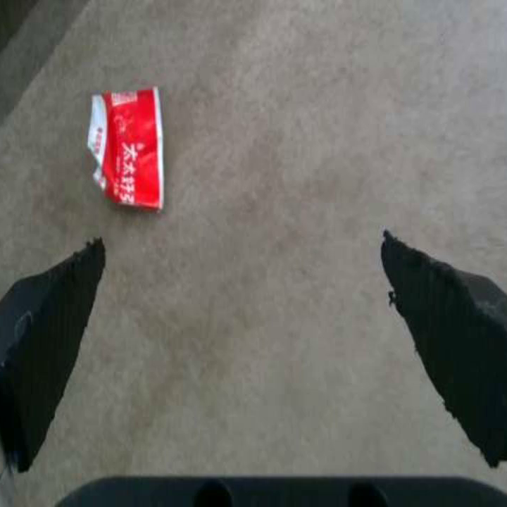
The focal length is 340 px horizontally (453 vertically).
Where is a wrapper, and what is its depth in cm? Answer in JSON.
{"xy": [127, 148], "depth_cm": 48.9}
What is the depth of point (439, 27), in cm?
43.7
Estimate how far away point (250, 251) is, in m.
0.423
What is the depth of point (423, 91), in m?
0.419
